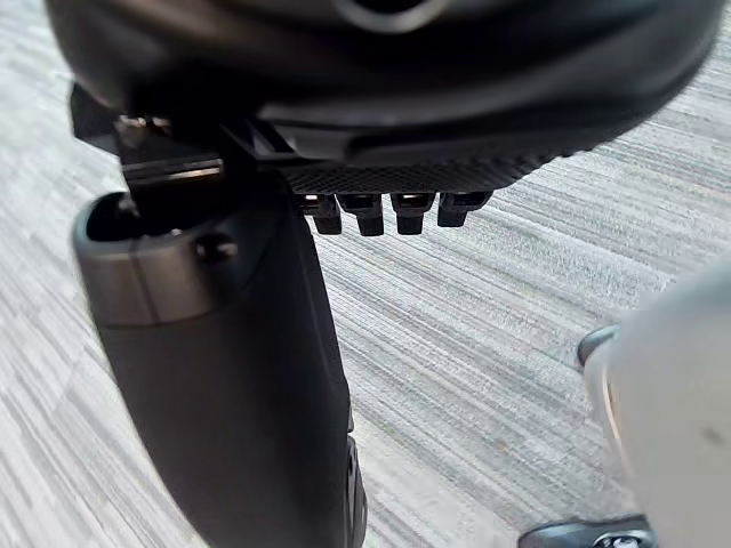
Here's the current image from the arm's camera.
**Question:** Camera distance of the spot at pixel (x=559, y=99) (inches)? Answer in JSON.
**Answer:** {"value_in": 2.0}

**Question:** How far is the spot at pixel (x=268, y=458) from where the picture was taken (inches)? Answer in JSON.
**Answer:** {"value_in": 2.4}

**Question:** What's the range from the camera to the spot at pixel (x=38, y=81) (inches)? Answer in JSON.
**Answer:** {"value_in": 44.7}

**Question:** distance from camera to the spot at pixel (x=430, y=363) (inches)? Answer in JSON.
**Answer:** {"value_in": 22.5}

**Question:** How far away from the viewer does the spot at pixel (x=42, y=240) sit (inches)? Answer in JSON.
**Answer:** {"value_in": 38.9}

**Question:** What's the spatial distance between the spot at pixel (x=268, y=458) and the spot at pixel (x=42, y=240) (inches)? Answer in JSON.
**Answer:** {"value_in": 52.5}

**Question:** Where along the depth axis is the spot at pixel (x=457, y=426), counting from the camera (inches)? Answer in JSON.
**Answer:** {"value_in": 21.3}

